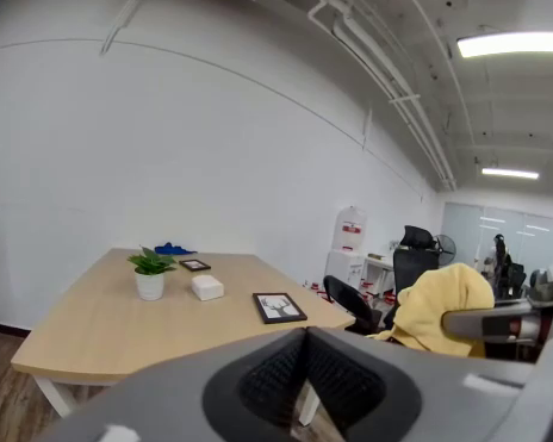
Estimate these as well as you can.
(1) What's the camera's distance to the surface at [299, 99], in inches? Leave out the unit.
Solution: 58.6
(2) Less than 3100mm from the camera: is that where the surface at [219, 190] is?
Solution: Yes
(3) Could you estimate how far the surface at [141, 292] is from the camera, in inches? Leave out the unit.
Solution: 19.3
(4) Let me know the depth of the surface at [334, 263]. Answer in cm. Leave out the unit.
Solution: 172.0
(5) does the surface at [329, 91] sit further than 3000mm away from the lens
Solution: No
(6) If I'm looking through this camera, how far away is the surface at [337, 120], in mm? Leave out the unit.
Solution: 1729
